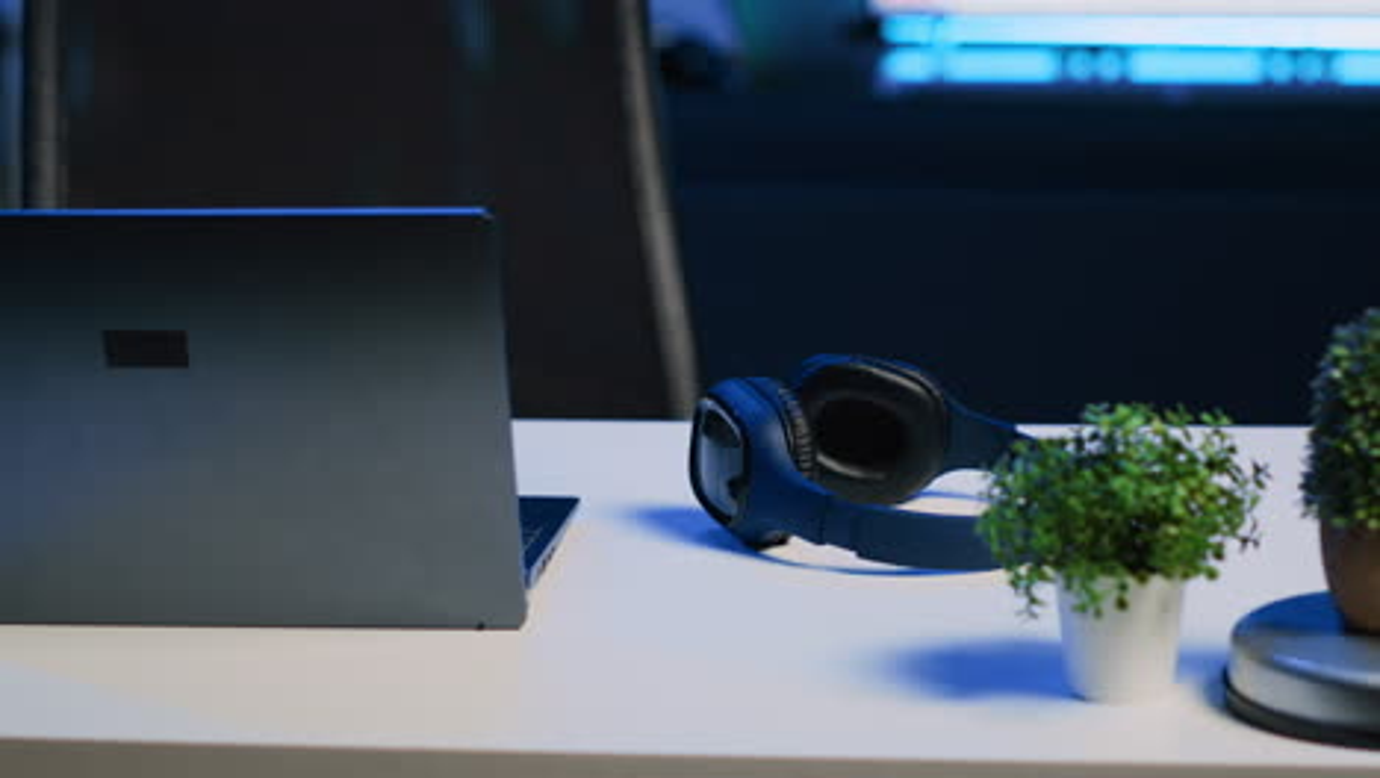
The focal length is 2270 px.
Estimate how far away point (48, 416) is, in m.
1.074
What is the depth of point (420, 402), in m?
1.057
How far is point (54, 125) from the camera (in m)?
1.962
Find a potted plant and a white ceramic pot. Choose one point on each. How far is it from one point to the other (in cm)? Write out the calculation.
Potted plant: at (1121, 534), depth ≈ 99.6 cm
White ceramic pot: at (1124, 643), depth ≈ 101.5 cm
Difference in the image plane ≈ 5.0 cm
Depth difference = 101.5 - 99.6 = 1.9 cm
Total distance = √(difference in the image plane² + depth difference²) = √(5.0² + 1.9²) = 5.3 cm
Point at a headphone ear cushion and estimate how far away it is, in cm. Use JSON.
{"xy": [874, 425], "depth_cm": 137.8}
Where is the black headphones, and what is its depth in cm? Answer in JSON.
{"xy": [841, 461], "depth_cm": 138.2}
